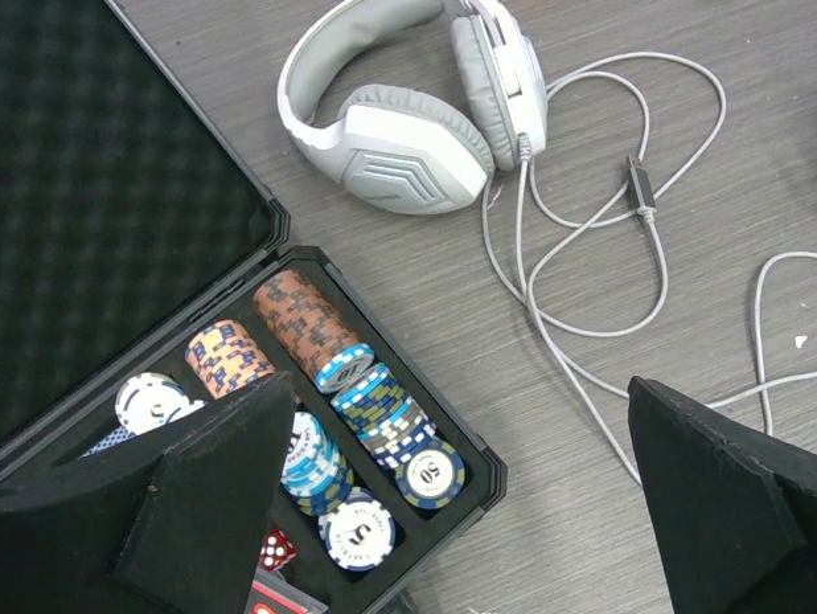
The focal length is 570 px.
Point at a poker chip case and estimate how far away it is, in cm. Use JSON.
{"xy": [97, 238], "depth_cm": 35.2}
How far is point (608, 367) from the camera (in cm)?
39.7
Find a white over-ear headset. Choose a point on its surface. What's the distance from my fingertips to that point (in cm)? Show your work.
Where the fingertips would meet: pixel (459, 389), depth ≈ 14.9 cm
White over-ear headset: pixel (405, 151), depth ≈ 35.1 cm
Forward = object depth − fingertip depth = 35.1 − 14.9 = 20.2 cm
Right of the fingertips ≈ -3.7 cm
Down from the fingertips ≈ -12.2 cm
Straight-line distance = √(forward² + right² + down²) = √(20.2² + (-3.7)² + (-12.2)²) = 23.9 cm
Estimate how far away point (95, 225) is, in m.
0.350
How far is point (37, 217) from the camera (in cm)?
33.9
